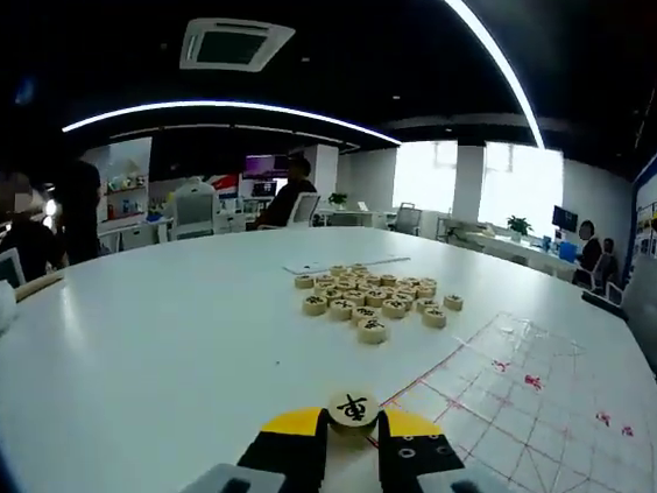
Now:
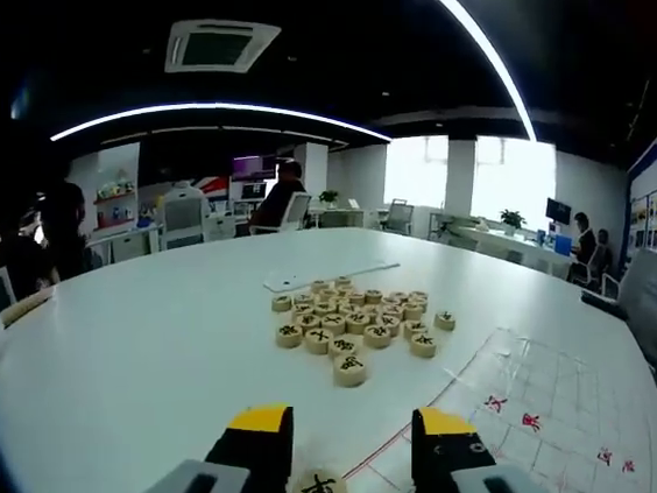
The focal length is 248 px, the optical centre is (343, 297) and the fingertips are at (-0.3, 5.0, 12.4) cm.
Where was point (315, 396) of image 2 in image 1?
[341, 352]
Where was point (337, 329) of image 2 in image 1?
[358, 301]
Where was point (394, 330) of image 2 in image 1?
[408, 305]
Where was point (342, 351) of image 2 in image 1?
[364, 316]
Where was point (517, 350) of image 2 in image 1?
[519, 329]
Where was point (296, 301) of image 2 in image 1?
[318, 279]
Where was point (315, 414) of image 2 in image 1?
[342, 364]
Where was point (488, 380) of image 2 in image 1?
[493, 348]
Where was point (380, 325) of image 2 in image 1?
[396, 300]
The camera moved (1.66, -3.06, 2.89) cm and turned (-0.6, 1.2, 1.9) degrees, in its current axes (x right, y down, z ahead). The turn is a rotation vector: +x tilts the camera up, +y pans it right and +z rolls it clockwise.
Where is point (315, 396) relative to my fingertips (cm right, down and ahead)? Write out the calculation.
Match in image 1: (341, 352)
Lens distortion: too large to triangulate
Estimated depth ~ 17.0 cm
Right of the camera ~ -2.1 cm
Down from the camera ~ 7.2 cm
Offset = (right, down, depth) - fingertips = (-2.1, 7.2, 17.0) - (-0.3, 5.0, 12.4) = (-1.8, 2.2, 4.6) cm
Between the fingers? no
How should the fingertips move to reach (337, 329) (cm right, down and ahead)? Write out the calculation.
Match in image 1: (358, 301)
Lens distortion: small
Corrected for the turn = (358, 301) rotated by (0.6, -1.2, -1.9) degrees = (353, 298)
Shift in y = 298 - 329 = -31 px
Pixels from centre = 298 - 297 = 1 px
Depth = (focal length * move down - pixels from centre * move ahead) / shift = (248 * (-3.06) - 1 * 2.89) / (-31) = (-758.88 - 2.89) / (-31) = -761.77 / (-31) = 24.6 cm
Right of the camera = (x - centre x) * depth / focal length = (337 - 343) * 24.6 / 248 = -0.6 cm
Down from the camera = (y - centre y) * depth / focal length = (329 - 297) * 24.6 / 248 = 3.2 cm
Offset = (right, down, depth) - fingertips = (-0.6, 3.2, 24.6) - (-0.3, 5.0, 12.4) = (-0.3, -1.8, 12.2) cm
Between the fingers? no
